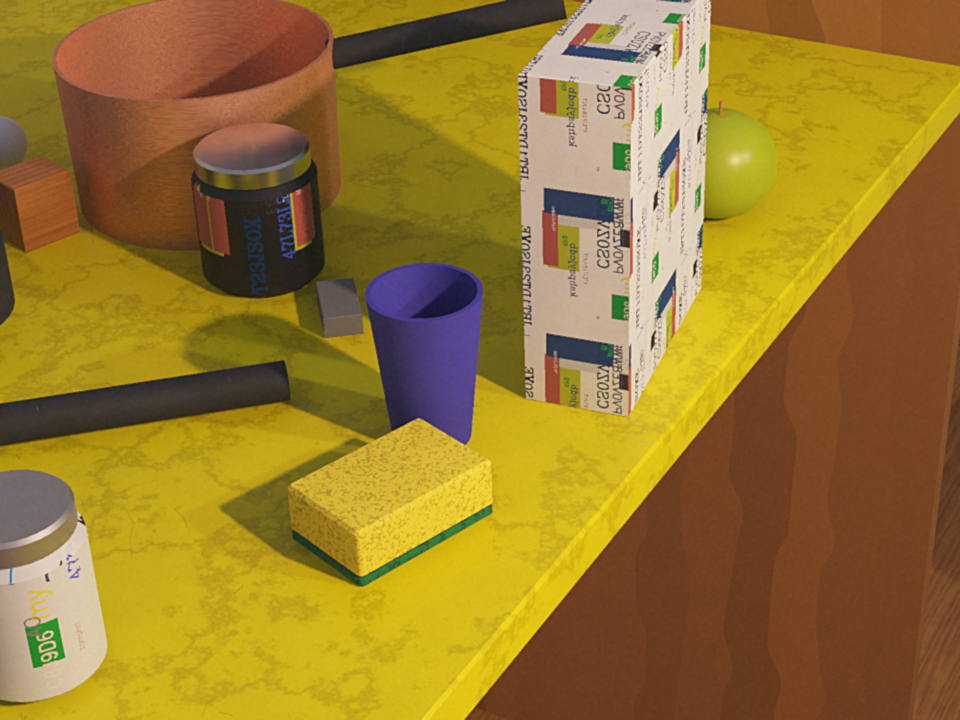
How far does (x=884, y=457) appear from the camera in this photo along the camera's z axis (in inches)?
68.54

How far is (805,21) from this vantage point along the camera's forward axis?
1566mm

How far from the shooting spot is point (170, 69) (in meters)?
1.41

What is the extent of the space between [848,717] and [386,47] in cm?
97.6

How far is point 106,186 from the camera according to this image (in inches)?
50.35

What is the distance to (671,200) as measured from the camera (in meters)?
1.10

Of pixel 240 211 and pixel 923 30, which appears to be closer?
pixel 240 211

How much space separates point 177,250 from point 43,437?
24.4 cm

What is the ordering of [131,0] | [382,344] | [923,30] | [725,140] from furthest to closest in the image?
[131,0]
[923,30]
[725,140]
[382,344]

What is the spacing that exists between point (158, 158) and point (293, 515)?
0.36 metres

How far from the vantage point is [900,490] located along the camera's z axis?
1.75 meters

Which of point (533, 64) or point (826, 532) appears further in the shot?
point (826, 532)

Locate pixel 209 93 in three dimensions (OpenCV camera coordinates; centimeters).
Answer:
(-21.1, -20.8, 142.7)

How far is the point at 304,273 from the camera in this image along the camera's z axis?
48.10 inches

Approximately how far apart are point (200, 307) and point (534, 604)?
1.228 ft

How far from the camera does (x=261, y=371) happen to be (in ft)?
3.60

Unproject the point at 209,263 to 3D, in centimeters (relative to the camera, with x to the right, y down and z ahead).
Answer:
(-18.1, -6.4, 122.0)
